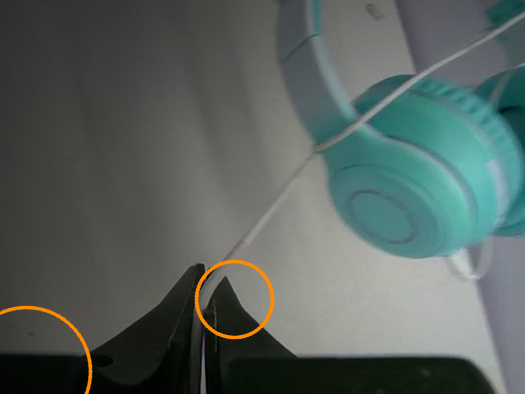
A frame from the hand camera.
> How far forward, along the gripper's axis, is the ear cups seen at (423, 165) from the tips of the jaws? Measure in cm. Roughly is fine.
7 cm.
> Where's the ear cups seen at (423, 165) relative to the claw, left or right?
Right.
